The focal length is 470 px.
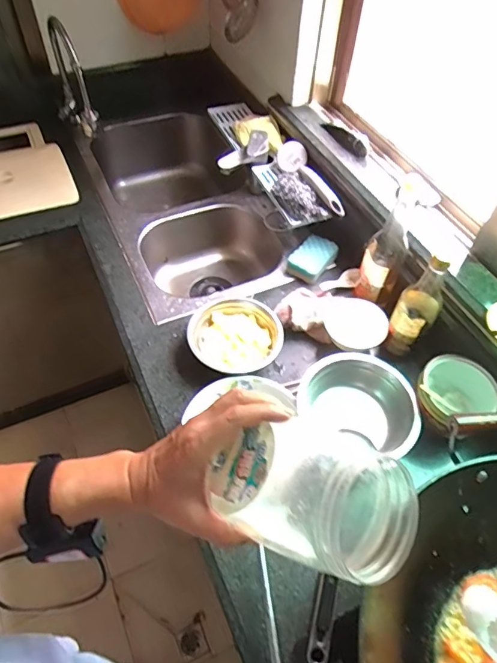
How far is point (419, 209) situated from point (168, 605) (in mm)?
1272

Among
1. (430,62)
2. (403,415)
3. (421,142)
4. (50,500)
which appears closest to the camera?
(50,500)

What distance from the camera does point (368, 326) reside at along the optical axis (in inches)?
35.81

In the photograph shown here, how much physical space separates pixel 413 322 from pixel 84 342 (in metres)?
1.034

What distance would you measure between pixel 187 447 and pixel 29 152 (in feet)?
3.603

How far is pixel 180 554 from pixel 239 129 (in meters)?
1.234

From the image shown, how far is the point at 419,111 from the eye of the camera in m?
1.308

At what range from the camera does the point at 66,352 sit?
58.29 inches

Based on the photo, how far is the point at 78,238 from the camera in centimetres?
108.6

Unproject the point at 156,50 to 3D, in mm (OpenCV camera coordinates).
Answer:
(-338, -1033, 1732)

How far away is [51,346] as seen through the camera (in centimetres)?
141.9

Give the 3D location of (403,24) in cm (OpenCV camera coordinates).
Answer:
(37.2, -73.6, 113.0)

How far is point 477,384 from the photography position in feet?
2.863

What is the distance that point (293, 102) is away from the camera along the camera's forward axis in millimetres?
1174

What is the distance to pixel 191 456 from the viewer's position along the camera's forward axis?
1.325 feet

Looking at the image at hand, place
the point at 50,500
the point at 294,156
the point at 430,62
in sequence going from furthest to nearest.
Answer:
the point at 430,62 > the point at 294,156 > the point at 50,500

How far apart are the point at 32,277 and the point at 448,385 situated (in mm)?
949

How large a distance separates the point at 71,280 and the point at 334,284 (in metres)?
0.657

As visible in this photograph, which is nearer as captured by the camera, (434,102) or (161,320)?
(161,320)

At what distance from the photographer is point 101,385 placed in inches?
68.35

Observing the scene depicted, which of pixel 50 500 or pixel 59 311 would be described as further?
pixel 59 311

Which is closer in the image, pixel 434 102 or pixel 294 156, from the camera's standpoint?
pixel 294 156

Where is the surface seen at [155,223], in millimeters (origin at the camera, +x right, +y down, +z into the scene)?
(-220, -257, 1117)
